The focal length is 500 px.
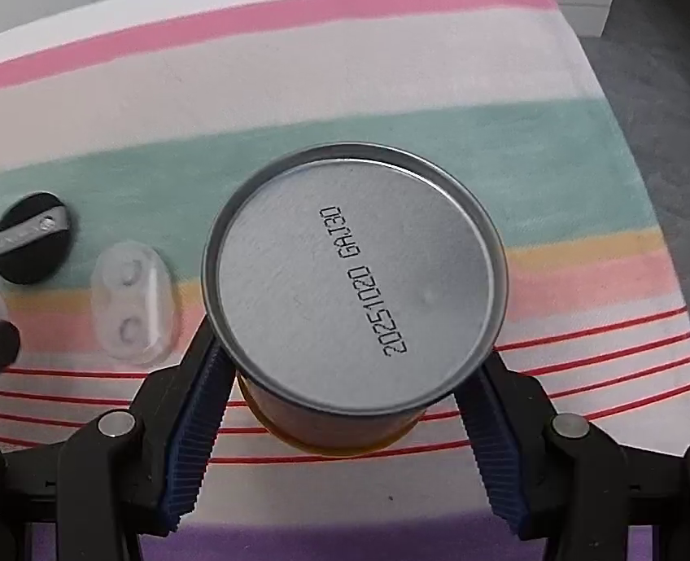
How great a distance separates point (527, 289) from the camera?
214 millimetres

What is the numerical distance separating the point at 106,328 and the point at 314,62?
0.190m

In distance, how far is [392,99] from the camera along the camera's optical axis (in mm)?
260

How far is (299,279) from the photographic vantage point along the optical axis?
0.087 metres

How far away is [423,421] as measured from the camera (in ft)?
0.648

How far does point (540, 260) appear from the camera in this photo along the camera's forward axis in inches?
8.60

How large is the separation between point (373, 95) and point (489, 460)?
0.723 ft

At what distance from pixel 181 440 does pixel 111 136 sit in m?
0.245

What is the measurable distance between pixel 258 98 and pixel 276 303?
216mm

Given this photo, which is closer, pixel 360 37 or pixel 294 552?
pixel 294 552

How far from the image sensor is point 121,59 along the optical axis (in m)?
0.295

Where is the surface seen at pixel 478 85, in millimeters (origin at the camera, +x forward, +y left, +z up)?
(260, -76, 108)

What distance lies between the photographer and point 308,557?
180 mm

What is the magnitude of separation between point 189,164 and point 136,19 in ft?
0.512

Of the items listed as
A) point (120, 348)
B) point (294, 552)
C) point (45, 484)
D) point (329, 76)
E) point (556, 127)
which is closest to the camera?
point (45, 484)

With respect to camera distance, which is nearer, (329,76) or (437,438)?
(437,438)

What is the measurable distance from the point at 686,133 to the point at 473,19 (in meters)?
0.736

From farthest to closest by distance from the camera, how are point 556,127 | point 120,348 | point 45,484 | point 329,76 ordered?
point 329,76 → point 556,127 → point 120,348 → point 45,484

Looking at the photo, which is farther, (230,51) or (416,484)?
(230,51)

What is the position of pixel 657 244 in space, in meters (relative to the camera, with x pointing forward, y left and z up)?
(0.215, -0.155, 0.012)

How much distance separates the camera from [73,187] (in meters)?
0.256

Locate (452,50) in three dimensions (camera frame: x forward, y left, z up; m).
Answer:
(0.272, -0.065, 0.135)

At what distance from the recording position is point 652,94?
78.8 centimetres
